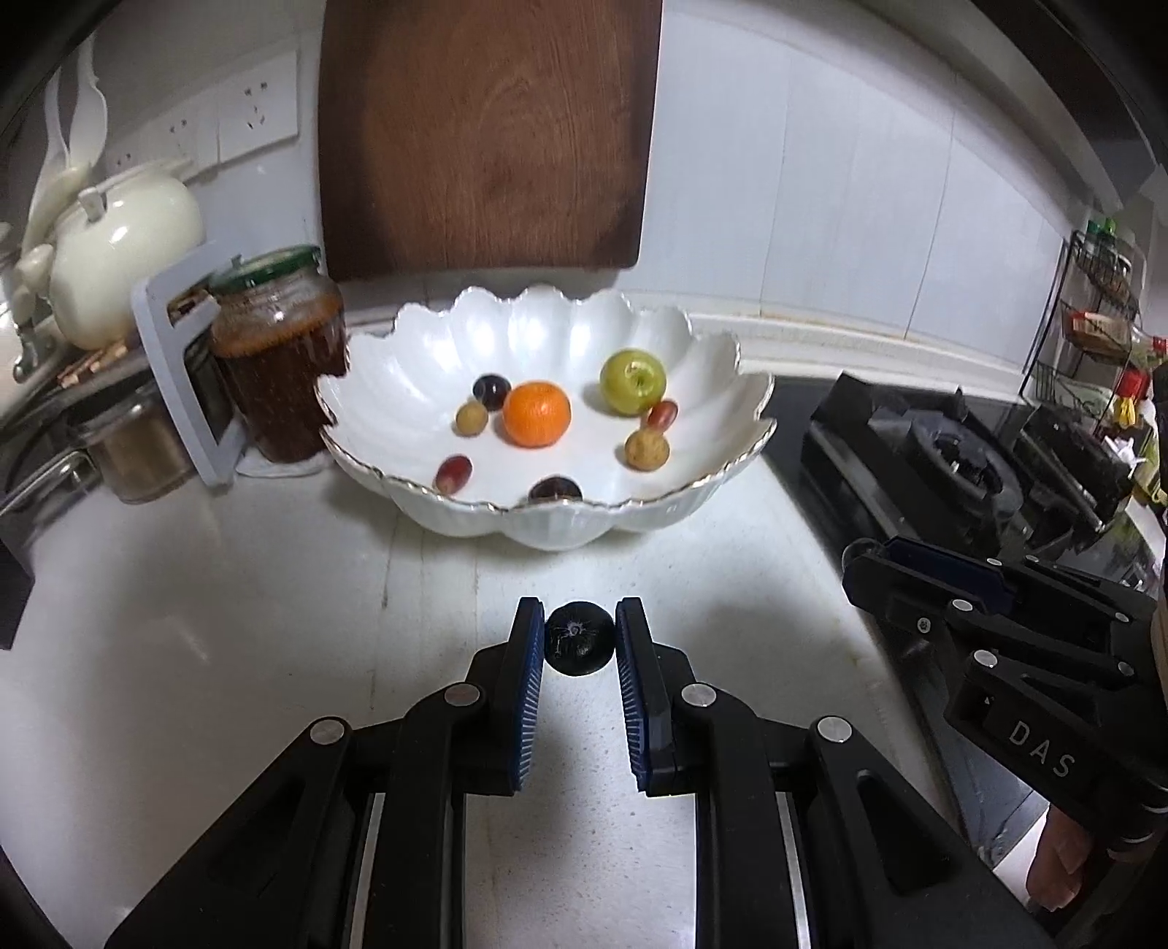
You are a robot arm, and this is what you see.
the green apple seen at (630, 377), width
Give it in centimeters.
It's about 4.8 cm across.
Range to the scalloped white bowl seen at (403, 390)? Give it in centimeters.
30.6 cm.
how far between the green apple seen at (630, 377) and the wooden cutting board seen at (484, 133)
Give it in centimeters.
It's about 22.7 cm.
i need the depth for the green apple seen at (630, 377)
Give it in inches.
Roughly 11.8 in.
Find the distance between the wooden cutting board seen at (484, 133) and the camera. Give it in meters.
0.254 m.
